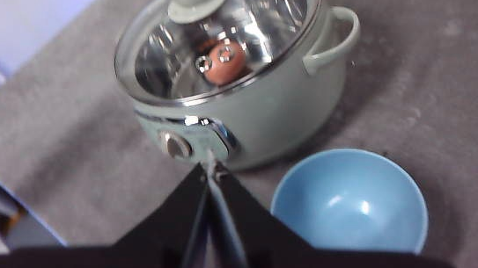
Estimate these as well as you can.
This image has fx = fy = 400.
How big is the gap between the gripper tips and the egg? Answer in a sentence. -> Right now, the egg is 33.7 centimeters from the gripper tips.
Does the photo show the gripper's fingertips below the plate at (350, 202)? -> No.
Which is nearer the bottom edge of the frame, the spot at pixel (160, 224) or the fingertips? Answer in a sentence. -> The spot at pixel (160, 224) is closer to the bottom edge than the fingertips.
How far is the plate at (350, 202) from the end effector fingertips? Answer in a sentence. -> The straight-line distance between the gripper tips and the plate is 27.1 centimeters.
